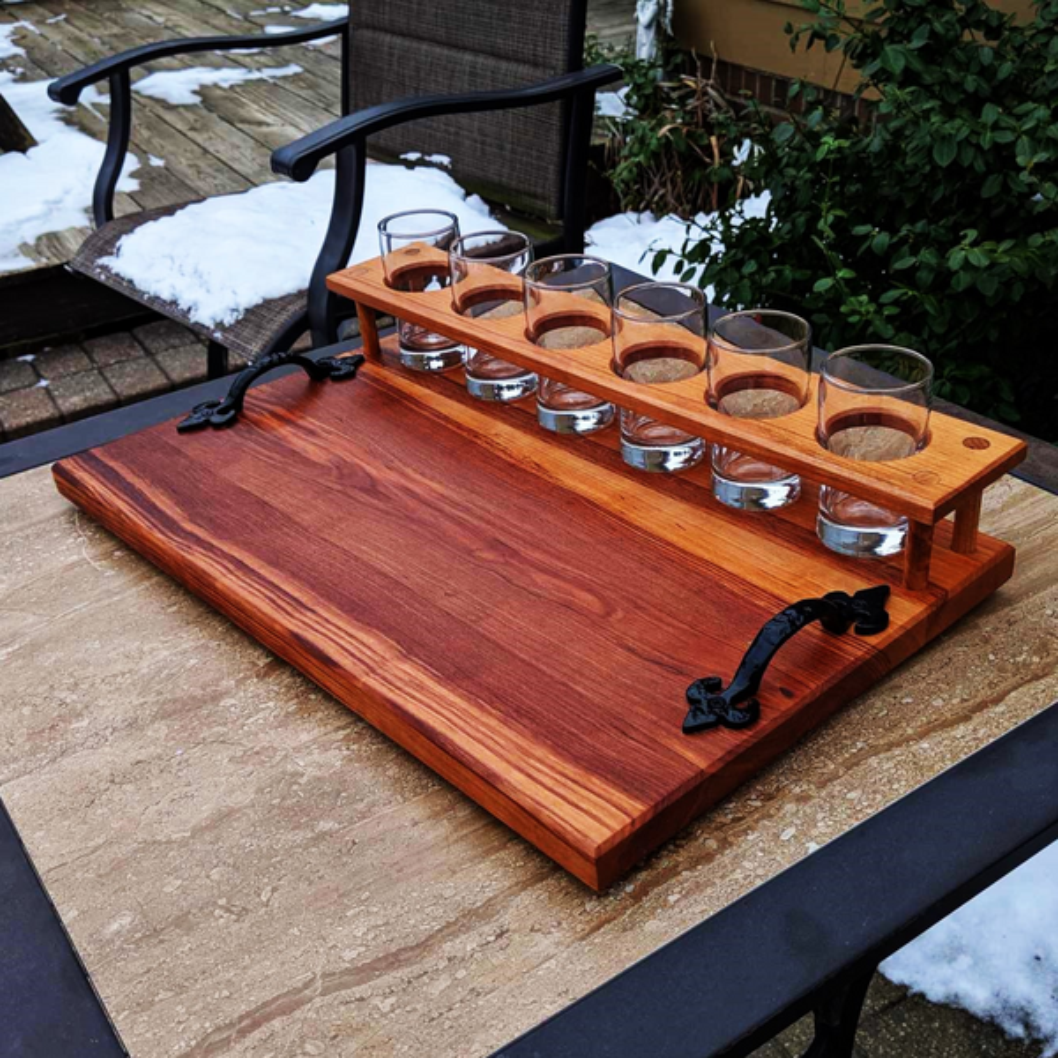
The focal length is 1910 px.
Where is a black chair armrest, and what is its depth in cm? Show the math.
Location: (427, 108)
Endpoints: (272, 157), (618, 69)
Apparent span = √((618 − 272)² + (157 − 69)²) = 357 px
Real span ≈ 31.9 cm
Depth = focal length × real span / apparent span = 1910 × 31.9 / 357 = 170.7 cm
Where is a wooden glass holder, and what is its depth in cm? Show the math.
Location: (693, 415)
Endpoints: (328, 277), (979, 505)
Apparent span = √((979 − 328)² + (505 − 277)²) = 690 px
Real span ≈ 37.3 cm
Depth = focal length × real span / apparent span = 1910 × 37.3 / 690 = 103.3 cm
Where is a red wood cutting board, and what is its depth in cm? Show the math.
Location: (506, 596)
Endpoints: (62, 462), (852, 695)
Apparent span = √((852 − 62)² + (695 − 462)²) = 824 px
Real span ≈ 45.4 cm
Depth = focal length × real span / apparent span = 1910 × 45.4 / 824 = 105.2 cm
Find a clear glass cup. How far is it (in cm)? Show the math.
Location: (871, 434)
Endpoints: (856, 556), (882, 346)
Apparent span = √((882 − 856)² + (556 − 346)²) = 212 px
Real span ≈ 11.4 cm
Depth = focal length × real span / apparent span = 1910 × 11.4 / 212 = 102.7 cm
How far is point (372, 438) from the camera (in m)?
1.227
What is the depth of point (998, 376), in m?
1.887
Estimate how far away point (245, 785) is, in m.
0.980
